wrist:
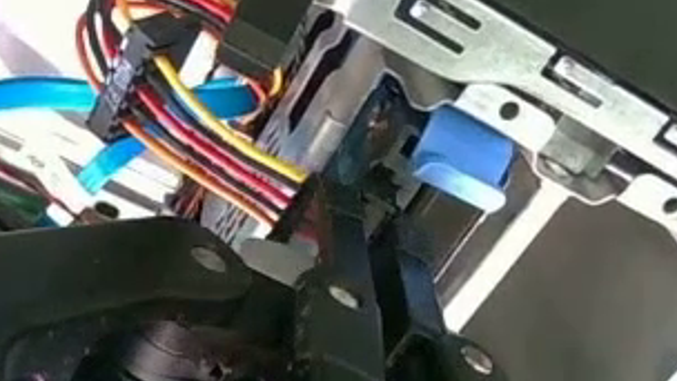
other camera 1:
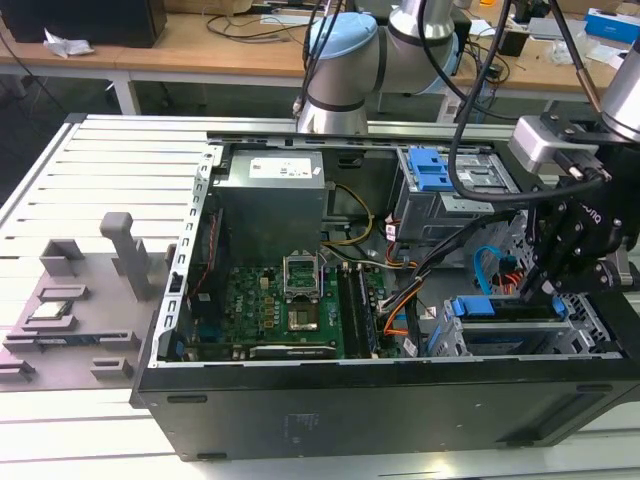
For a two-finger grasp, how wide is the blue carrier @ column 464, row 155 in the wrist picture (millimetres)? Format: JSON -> {"estimate_mm": 16}
